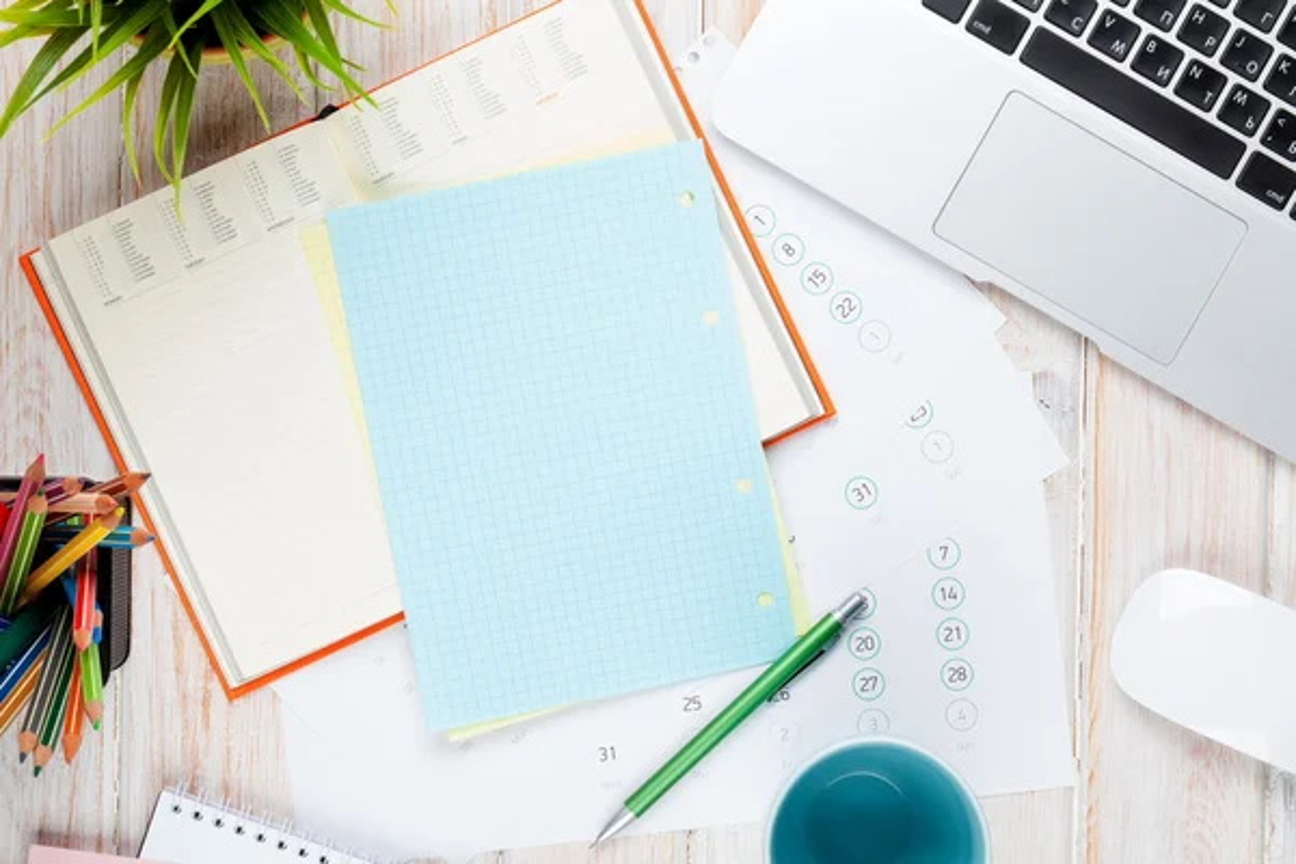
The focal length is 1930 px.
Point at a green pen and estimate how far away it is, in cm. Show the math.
Pixel: (737, 713)
Edge pixels: (592, 845), (862, 597)
Size in pixels = √((862 − 592)² + (845 − 597)²) = 367 px
True size ≈ 14.2 cm
Depth = focal length × true size ÷ size in pixels = 1930 × 14.2 ÷ 367 = 74.7 cm
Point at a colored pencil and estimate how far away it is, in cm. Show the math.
Pixel: (44, 687)
Edge pixels: (20, 761), (68, 612)
Size in pixels = √((68 − 20)² + (761 − 612)²) = 157 px
True size ≈ 5.6 cm
Depth = focal length × true size ÷ size in pixels = 1930 × 5.6 ÷ 157 = 68.8 cm
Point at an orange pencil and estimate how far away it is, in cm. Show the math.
Pixel: (74, 718)
Edge pixels: (70, 763), (76, 664)
Size in pixels = √((76 − 70)² + (763 − 664)²) = 99 px
True size ≈ 3.6 cm
Depth = focal length × true size ÷ size in pixels = 1930 × 3.6 ÷ 99 = 70.2 cm
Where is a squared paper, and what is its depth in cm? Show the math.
Pixel: (562, 433)
Edge pixels: (515, 178), (610, 692)
Size in pixels = √((610 − 515)² + (692 − 178)²) = 523 px
True size ≈ 20.4 cm
Depth = focal length × true size ÷ size in pixels = 1930 × 20.4 ÷ 523 = 75.3 cm
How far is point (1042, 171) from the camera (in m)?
0.729
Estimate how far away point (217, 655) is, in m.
0.757
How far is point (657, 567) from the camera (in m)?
0.755
